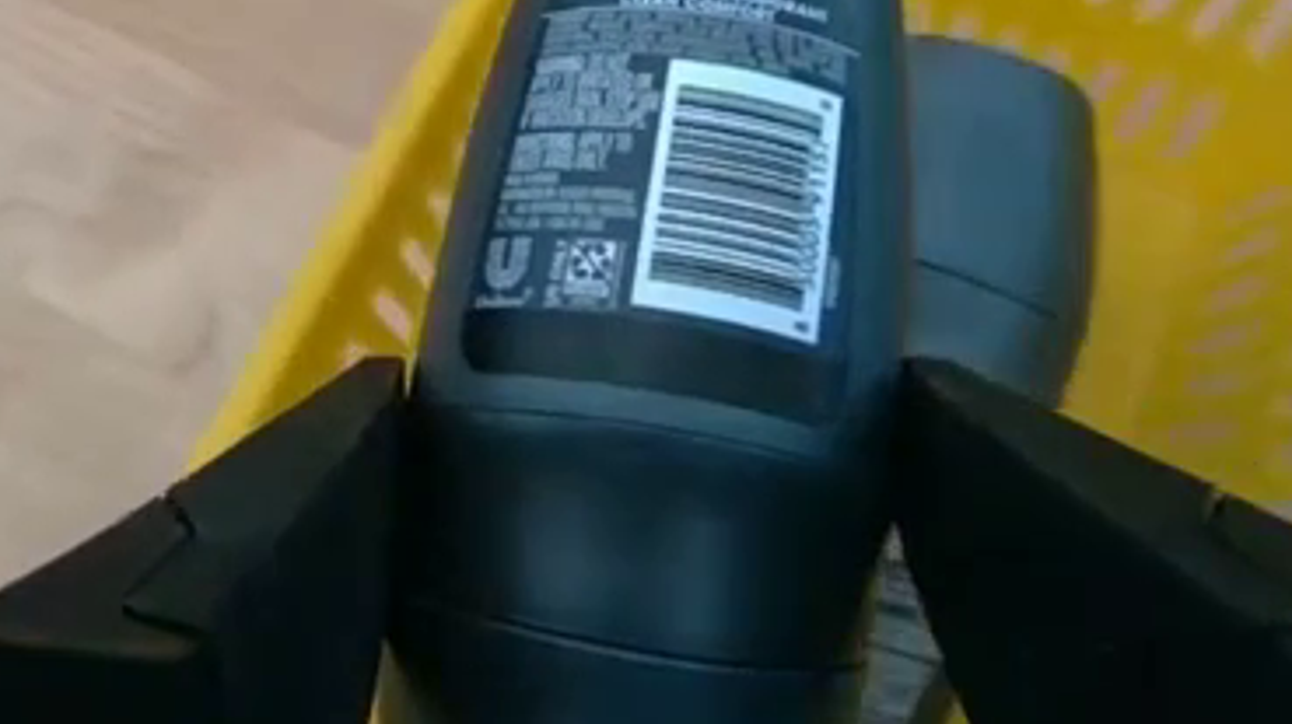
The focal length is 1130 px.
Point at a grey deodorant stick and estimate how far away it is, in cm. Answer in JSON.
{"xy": [674, 169], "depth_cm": 9.6}
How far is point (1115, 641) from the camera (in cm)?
7.0
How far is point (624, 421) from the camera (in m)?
0.088
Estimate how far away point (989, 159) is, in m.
0.134
